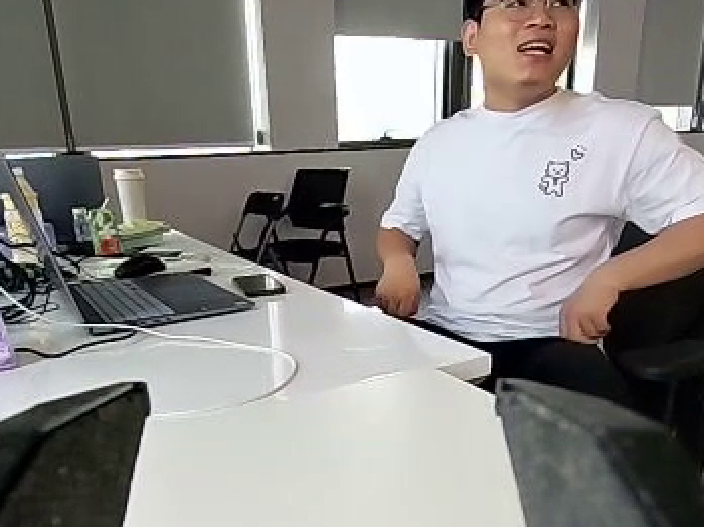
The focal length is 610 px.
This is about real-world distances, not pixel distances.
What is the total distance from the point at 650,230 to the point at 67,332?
900 mm

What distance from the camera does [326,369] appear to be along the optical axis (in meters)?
0.66

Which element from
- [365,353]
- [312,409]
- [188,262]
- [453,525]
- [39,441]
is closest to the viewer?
[39,441]

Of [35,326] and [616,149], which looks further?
[616,149]

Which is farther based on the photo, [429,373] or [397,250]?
[397,250]

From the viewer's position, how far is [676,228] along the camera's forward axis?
0.98m

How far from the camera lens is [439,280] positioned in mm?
1161

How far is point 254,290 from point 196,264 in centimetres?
30.3

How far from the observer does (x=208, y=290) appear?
1023 mm

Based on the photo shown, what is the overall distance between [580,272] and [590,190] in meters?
0.14

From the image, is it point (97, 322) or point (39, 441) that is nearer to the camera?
point (39, 441)

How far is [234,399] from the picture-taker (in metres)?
0.58

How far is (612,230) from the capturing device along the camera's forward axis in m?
1.05

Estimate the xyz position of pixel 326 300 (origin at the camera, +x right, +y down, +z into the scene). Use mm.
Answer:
(-41, 61, 982)

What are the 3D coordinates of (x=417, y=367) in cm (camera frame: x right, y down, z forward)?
(7.1, 11.3, 65.6)

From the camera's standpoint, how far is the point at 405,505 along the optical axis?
0.39 metres

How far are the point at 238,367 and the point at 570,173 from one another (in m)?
0.65

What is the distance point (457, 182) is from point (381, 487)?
0.76m

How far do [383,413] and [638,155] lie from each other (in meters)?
0.70

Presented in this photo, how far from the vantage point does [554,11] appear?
1042 mm

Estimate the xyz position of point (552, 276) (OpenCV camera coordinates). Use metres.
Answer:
(0.336, 0.024, 1.046)

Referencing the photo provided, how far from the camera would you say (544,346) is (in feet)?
3.43

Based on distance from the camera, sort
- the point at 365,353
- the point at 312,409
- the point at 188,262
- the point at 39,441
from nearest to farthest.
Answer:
the point at 39,441 < the point at 312,409 < the point at 365,353 < the point at 188,262
